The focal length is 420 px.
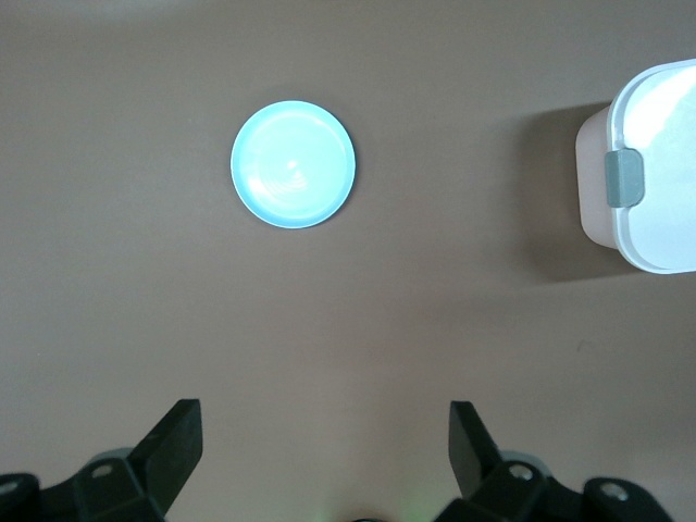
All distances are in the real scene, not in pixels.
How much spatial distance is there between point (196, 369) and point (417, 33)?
24.54 inches

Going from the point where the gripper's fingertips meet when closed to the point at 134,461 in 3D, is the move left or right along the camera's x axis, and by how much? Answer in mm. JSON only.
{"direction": "left", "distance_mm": 49}

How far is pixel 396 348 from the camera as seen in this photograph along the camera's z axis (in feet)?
2.214

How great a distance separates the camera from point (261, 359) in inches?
26.95

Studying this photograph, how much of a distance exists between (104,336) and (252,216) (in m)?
0.319

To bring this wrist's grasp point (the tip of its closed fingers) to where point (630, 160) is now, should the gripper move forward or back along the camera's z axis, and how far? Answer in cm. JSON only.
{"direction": "forward", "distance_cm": 30.9}

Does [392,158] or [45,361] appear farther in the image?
[45,361]

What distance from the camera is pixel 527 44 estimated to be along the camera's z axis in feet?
1.995

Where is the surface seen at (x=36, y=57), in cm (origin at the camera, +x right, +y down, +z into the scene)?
(-47.5, -31.5, 63.2)

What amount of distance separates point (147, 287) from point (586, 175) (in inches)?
26.82

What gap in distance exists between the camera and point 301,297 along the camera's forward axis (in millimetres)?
669

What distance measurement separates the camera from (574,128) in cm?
62.2

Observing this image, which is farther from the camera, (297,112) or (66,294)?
(66,294)

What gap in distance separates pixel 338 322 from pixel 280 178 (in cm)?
24.1

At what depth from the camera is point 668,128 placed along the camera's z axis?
469mm

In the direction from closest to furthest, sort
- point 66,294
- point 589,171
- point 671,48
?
point 589,171 → point 671,48 → point 66,294

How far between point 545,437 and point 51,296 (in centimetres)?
84.1

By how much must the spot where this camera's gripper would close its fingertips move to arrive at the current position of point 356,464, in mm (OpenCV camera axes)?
(18, 272, 540)

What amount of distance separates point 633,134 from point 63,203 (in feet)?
2.616

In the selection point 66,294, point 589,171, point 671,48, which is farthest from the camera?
point 66,294

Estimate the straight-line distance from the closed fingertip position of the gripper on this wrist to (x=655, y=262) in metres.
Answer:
0.498

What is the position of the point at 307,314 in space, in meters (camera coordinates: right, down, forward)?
(-0.070, 0.078, 0.672)

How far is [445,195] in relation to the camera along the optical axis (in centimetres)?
64.1

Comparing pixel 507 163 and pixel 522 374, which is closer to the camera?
pixel 507 163

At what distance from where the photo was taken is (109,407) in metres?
0.704

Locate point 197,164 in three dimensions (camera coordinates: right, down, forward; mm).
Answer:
(-237, -155, 646)

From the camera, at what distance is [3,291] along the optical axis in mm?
683
